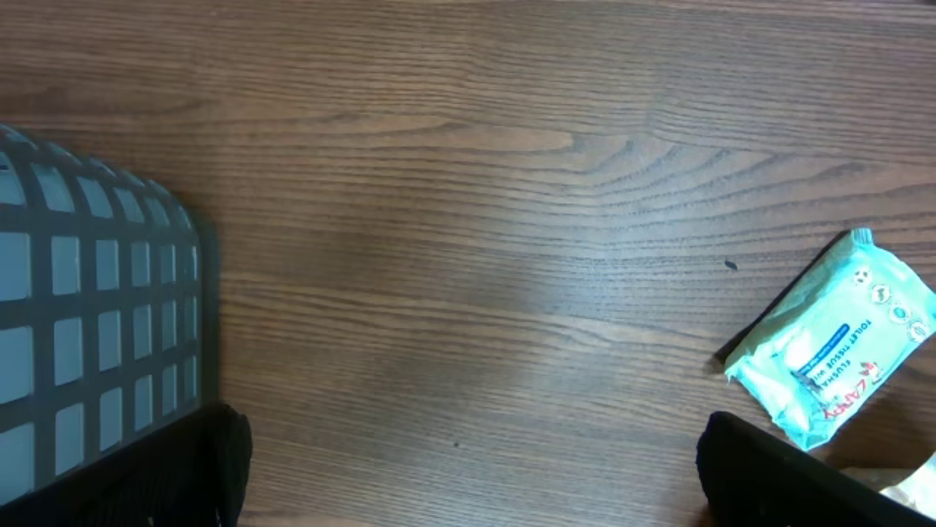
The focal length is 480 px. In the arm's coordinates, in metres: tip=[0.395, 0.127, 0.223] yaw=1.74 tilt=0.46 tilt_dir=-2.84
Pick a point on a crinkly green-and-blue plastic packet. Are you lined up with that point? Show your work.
Crinkly green-and-blue plastic packet: at (829, 343)
Spot straight below the gripper: (490, 315)
Error right in the picture ≈ 0.204 m
Error up in the picture ≈ -0.011 m
Picture right, in the arm's axes = (cos(yaw), sin(yaw)) = (cos(1.74), sin(1.74)) = (-0.168, 0.986)
Picture up, in the arm's axes = (-sin(yaw), cos(yaw)) = (-0.986, -0.168)
Move = error right × picture right + error up × picture up = 0.204 × (-0.168, 0.986) + (-0.011) × (-0.986, -0.168) = (-0.023, 0.203) m
Goal = tip + move = (0.395, 0.127) + (-0.023, 0.203) = (0.372, 0.330) m
Distance to move = √((-0.023)² + 0.203²) = 0.204 m
Lined up (within 0.02 m)? 0.204 ≥ 0.02, so no
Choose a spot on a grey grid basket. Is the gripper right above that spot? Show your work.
Grey grid basket: at (98, 233)
Spot straight below the gripper: (490, 315)
Error right in the picture ≈ -0.174 m
Error up in the picture ≈ 0.047 m
Picture right, in the arm's axes = (cos(yaw), sin(yaw)) = (cos(1.74), sin(1.74)) = (-0.168, 0.986)
Picture up, in the arm's axes = (-sin(yaw), cos(yaw)) = (-0.986, -0.168)
Move = error right × picture right + error up × picture up = -0.174 × (-0.168, 0.986) + 0.047 × (-0.986, -0.168) = (-0.017, -0.179) m
Goal = tip + move = (0.395, 0.127) + (-0.017, -0.179) = (0.378, -0.052) m
Distance to move = √((-0.017)² + (-0.179)²) = 0.180 m
Lined up (within 0.02 m)? 0.180 ≥ 0.02, so no
